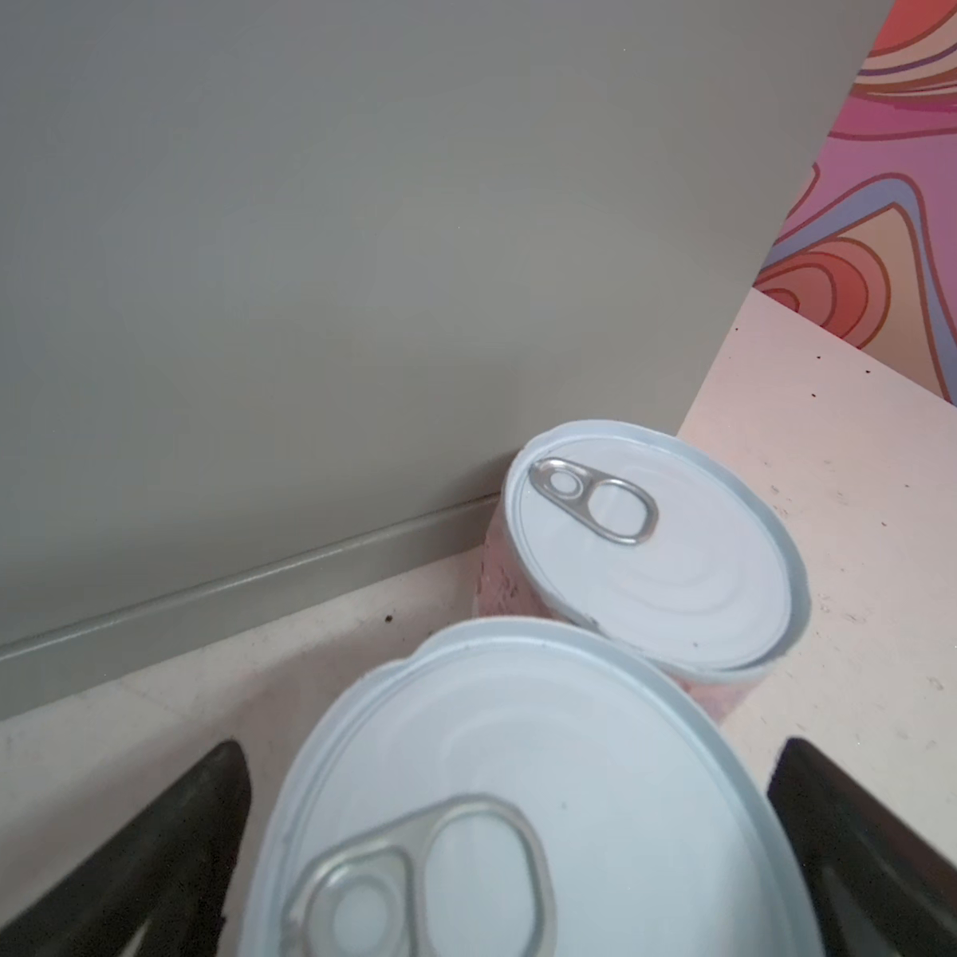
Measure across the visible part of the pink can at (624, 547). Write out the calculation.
Physical size ≈ 7.2 cm
Edges: (502, 493), (806, 628)
Size in pixels = √((806 − 502)² + (628 − 493)²) = 333 px
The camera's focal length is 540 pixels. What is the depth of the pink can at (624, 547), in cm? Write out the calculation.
Distance = focal length × physical size ÷ size in pixels = 540 × 7.2 ÷ 333 = 11.7 cm
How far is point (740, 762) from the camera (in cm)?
8.6
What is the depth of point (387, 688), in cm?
8.4
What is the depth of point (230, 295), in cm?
9.4
